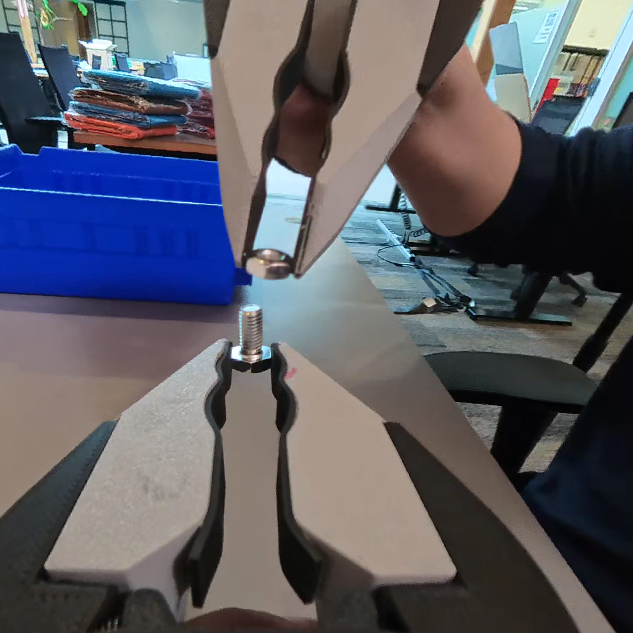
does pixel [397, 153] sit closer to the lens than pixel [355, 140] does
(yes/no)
no

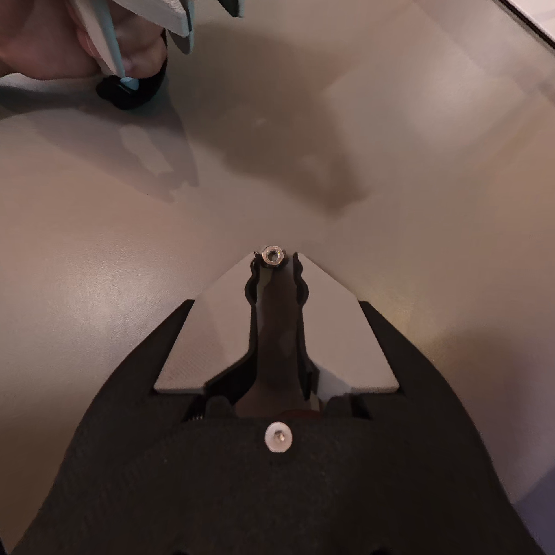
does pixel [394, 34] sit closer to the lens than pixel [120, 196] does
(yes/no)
no

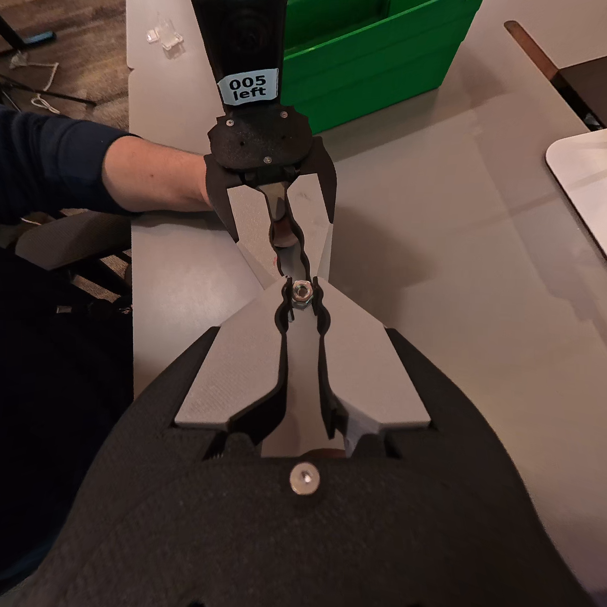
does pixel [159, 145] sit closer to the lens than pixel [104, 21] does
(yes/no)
yes

